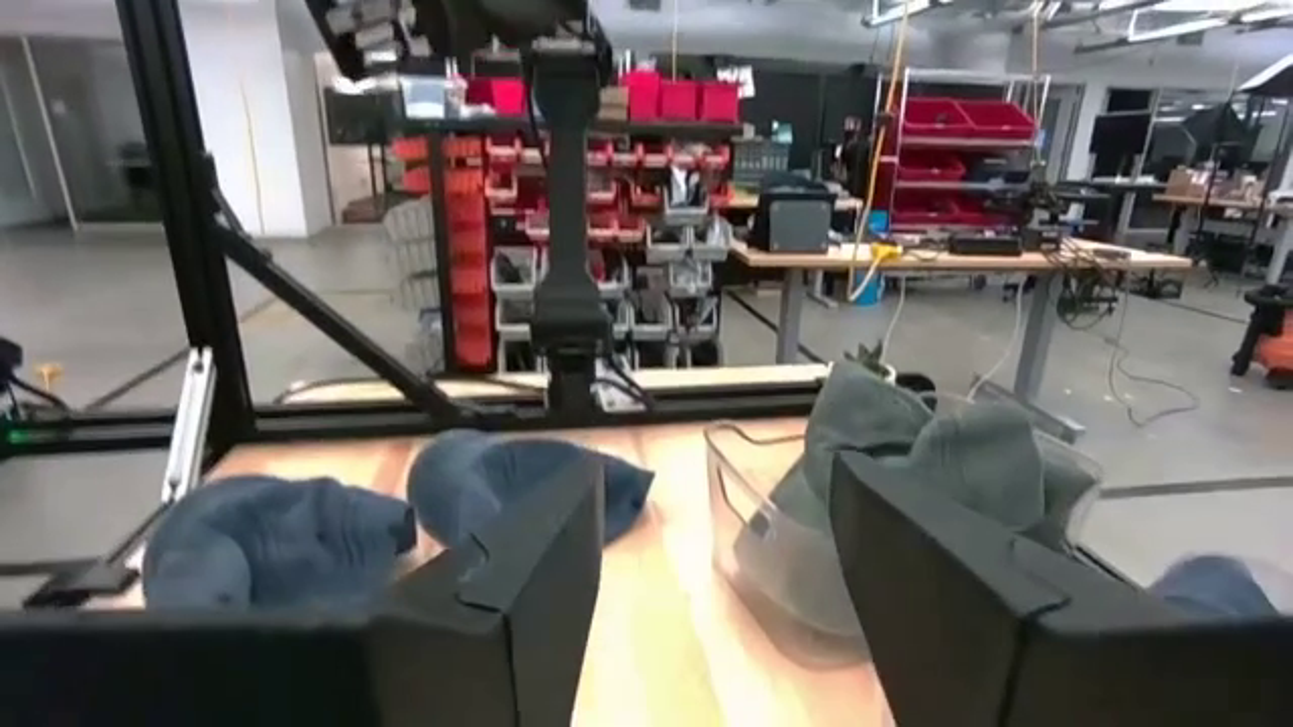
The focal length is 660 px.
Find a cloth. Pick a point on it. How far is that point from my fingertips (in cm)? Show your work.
Where the fingertips would meet: at (712, 478), depth ≈ 10.9 cm
Cloth: at (271, 542), depth ≈ 46.4 cm
Ahead = object depth - fingertip depth = 46.4 - 10.9 = 35.5 cm
Right of the fingertips ≈ -28.0 cm
Down from the fingertips ≈ 10.7 cm
Total distance = √(ahead² + right² + down²) = √(35.5² + (-28.0)² + 10.7²) = 46.5 cm
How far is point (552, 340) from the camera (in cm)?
72.3
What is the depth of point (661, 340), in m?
2.422
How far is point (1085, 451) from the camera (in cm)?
259.6
